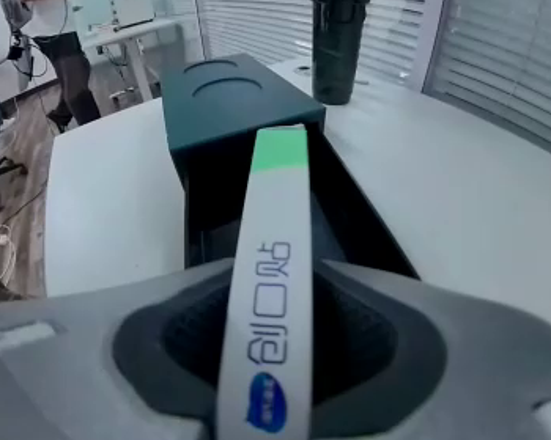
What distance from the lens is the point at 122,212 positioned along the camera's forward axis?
0.738 feet

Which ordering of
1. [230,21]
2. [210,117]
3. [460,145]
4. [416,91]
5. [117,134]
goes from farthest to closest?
[230,21] > [416,91] > [117,134] > [460,145] > [210,117]

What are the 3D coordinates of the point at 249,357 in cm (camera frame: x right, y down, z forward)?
(-0.8, 4.6, 7.8)

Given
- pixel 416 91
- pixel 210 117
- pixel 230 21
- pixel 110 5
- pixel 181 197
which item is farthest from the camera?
pixel 110 5

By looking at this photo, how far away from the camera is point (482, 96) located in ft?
0.966

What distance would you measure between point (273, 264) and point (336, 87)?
0.330m

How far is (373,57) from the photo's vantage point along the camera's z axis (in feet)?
1.338

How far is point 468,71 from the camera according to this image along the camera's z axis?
28.6cm

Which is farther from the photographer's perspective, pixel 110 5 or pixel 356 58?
pixel 110 5

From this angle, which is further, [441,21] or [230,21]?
[230,21]

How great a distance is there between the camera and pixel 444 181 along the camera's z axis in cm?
23.5

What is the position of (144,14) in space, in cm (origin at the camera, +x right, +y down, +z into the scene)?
(-99.7, -141.8, 114.4)

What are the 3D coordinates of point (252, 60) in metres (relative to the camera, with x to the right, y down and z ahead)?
(-0.036, -0.245, 0.308)

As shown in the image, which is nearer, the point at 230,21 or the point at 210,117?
the point at 210,117

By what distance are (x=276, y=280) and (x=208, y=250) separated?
12.5 cm

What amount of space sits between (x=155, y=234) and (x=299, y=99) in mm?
198

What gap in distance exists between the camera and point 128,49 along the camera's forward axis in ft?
4.079

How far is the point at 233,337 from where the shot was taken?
8.2cm

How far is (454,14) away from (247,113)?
401mm

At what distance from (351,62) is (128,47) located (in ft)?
5.961

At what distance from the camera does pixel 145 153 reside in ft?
0.922

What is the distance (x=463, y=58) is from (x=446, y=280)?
380mm

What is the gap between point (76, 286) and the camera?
177 mm
